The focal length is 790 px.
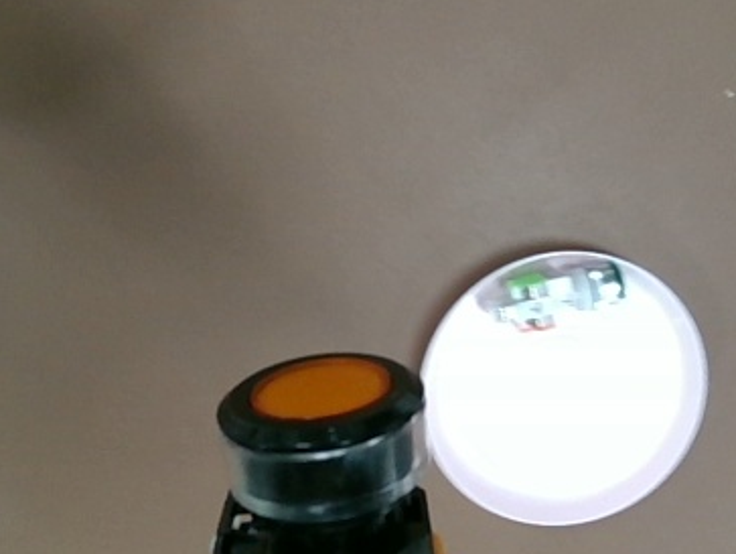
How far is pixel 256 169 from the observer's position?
483 mm

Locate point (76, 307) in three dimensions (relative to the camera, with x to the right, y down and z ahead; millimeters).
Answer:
(-180, 19, 495)

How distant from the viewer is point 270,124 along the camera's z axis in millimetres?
479

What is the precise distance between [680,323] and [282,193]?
0.264 m

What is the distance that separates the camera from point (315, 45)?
472 mm

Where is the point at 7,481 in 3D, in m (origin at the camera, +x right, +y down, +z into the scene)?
(-0.234, 0.133, 0.513)

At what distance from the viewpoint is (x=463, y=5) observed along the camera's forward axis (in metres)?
0.469

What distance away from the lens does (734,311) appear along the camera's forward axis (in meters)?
0.503

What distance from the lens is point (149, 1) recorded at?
1.531ft

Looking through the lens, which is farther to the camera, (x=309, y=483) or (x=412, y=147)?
(x=412, y=147)

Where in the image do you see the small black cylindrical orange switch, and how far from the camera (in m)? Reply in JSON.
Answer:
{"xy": [321, 477], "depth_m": 0.121}

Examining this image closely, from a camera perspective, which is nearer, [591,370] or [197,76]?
[197,76]

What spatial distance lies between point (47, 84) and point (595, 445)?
16.11 inches

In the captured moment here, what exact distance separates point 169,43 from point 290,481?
0.400 metres

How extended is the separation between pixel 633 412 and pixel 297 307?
23.3cm

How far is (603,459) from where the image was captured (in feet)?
1.692

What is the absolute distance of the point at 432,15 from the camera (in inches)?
18.49

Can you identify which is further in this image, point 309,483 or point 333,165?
point 333,165
